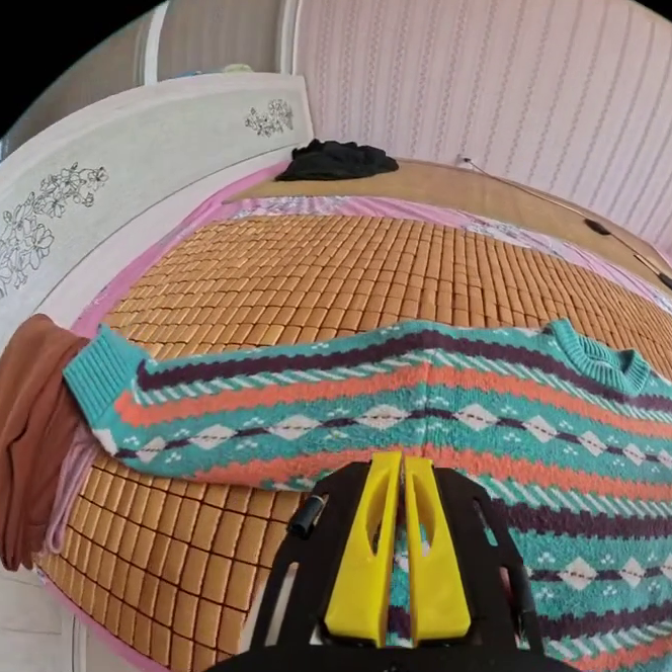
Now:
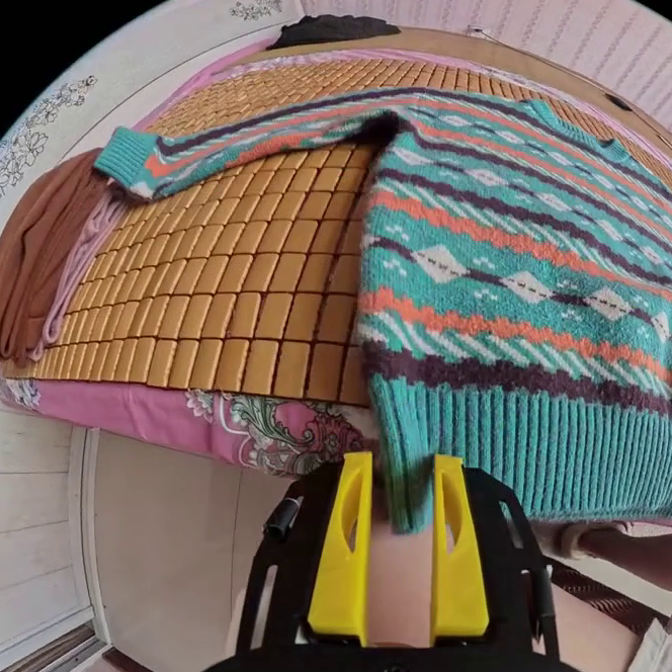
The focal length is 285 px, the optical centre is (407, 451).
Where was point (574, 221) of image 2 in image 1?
[585, 516]
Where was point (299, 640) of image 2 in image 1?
on the gripper
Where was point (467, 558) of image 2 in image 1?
moved
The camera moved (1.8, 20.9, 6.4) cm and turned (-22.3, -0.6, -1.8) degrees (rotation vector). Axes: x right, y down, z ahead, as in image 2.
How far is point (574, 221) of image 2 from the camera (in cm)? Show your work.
Same point in image 1: (585, 516)
Lens distortion: too large to triangulate
Depth by eye ≈ 20.7 cm
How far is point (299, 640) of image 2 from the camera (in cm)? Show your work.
Same point in image 1: it moves with the camera, so can't triangulate
Depth by eye ≈ 5.6 cm
